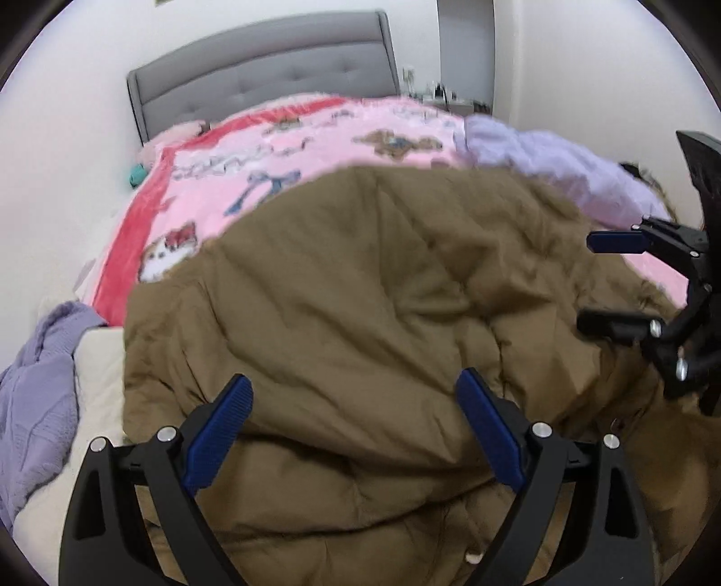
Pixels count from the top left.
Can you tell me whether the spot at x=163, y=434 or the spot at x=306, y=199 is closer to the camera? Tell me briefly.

The closer one is the spot at x=163, y=434.

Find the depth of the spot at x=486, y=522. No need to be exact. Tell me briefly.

The spot at x=486, y=522 sits about 11 cm away.

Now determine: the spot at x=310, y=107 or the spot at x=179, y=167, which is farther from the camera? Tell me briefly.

That would be the spot at x=310, y=107.

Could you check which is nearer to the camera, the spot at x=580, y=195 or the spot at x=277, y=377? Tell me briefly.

That would be the spot at x=277, y=377.

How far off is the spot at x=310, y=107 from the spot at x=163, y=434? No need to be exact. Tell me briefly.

I get 133 cm.

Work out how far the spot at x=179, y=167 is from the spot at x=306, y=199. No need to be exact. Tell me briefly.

Best guess: 95 cm.

